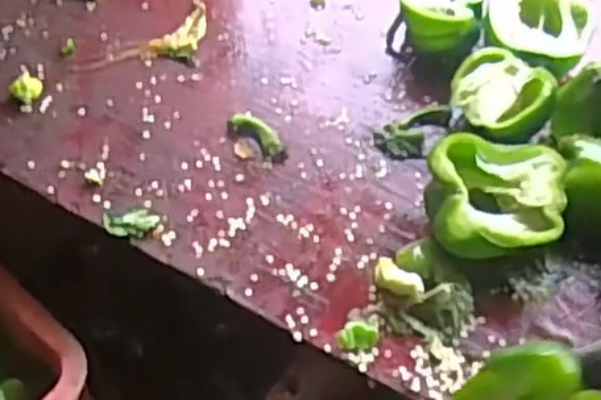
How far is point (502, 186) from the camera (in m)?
0.48
